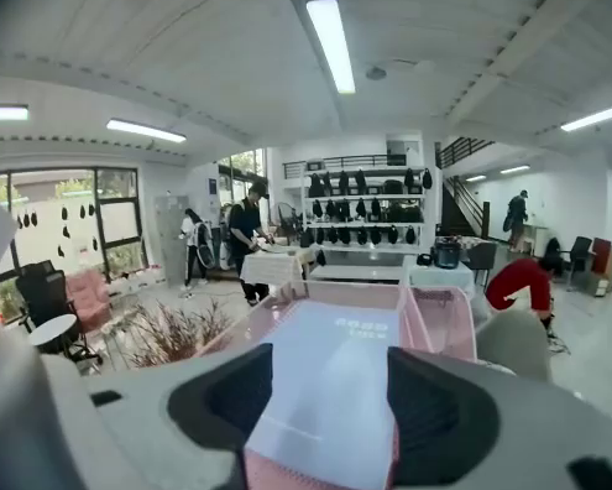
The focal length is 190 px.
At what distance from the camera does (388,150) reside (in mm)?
7948

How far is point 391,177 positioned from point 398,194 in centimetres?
45.0

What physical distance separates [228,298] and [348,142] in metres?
7.897

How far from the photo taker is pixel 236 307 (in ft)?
8.746

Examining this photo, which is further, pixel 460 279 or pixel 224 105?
pixel 224 105

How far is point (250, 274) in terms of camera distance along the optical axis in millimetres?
2267

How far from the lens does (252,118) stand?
284.4 cm

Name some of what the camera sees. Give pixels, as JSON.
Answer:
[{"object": "notebook", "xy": [340, 312]}]

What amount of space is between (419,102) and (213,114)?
10.234ft

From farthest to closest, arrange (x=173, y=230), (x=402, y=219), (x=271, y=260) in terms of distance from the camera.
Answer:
(x=173, y=230) > (x=402, y=219) > (x=271, y=260)

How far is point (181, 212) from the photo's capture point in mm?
3922

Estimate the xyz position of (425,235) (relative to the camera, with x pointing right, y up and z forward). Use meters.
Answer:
(2.012, 0.183, 2.768)

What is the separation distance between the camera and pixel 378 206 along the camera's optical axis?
8.405 ft

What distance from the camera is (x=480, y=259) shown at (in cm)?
191.8

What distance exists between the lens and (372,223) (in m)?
2.700

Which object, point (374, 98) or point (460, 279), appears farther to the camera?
point (374, 98)

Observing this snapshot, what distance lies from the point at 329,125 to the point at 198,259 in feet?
11.732

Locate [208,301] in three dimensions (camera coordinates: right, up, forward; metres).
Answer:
(-1.640, -0.908, 2.900)
